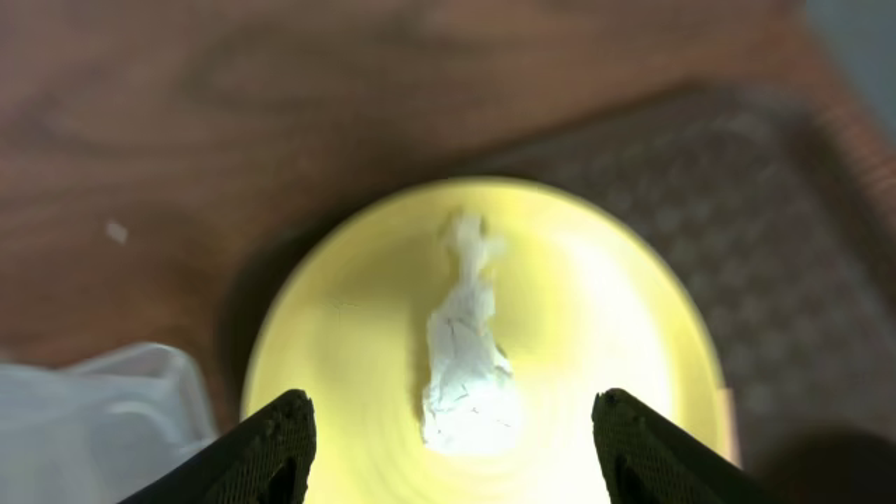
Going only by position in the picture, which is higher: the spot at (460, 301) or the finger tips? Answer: the spot at (460, 301)
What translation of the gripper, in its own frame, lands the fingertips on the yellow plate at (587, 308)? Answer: right: 6.0 cm, down: 3.7 cm and forward: 9.7 cm
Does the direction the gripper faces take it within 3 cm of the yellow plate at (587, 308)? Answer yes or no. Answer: no
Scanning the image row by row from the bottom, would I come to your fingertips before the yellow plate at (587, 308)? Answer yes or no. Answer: yes
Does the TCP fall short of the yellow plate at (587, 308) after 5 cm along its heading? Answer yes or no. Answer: yes
